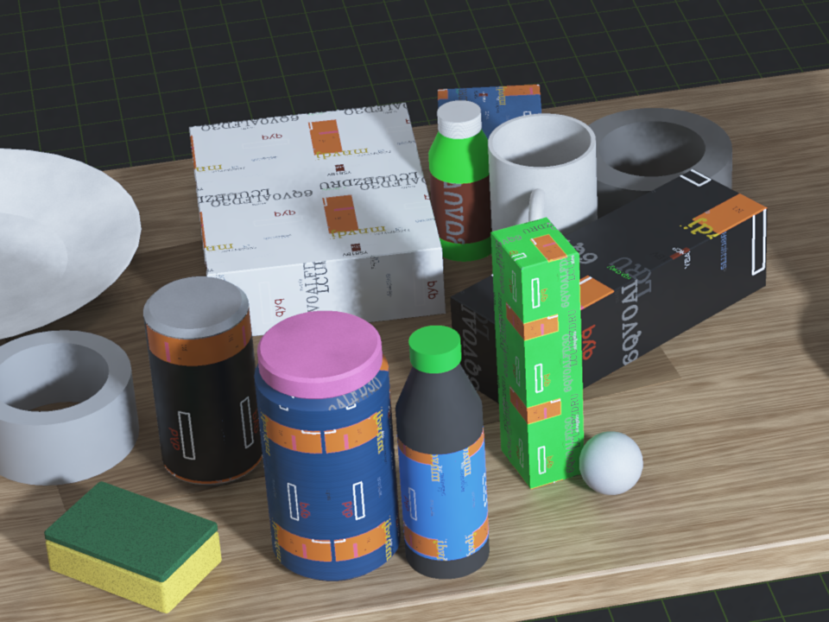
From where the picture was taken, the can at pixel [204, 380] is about 1.79 metres away.
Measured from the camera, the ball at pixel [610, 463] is 1.79 metres away.
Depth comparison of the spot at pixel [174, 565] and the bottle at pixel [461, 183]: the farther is the bottle at pixel [461, 183].
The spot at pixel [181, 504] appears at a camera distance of 1.83 metres.
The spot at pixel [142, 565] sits 1.73 metres from the camera.
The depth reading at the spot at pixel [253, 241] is 1.98 metres.
